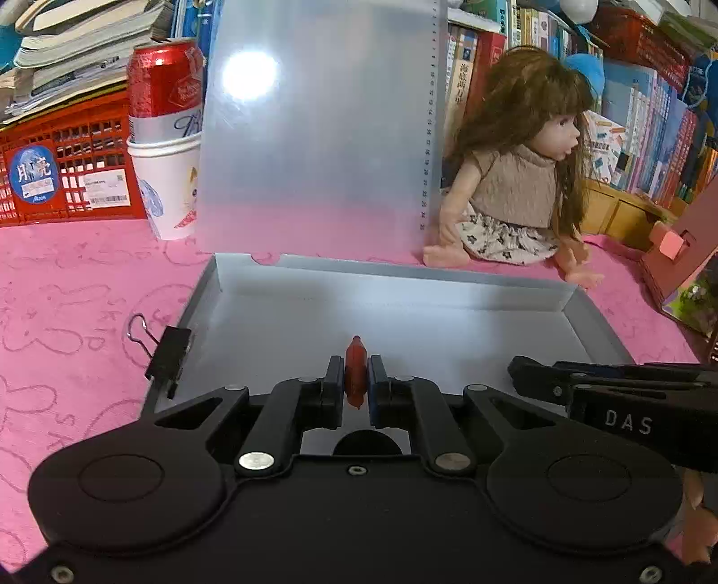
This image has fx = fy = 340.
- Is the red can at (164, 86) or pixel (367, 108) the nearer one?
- Going with the red can at (164, 86).
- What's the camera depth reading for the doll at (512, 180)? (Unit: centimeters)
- It's about 30.7 cm away.
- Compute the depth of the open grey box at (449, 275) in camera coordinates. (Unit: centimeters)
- About 24.6 cm from the camera.
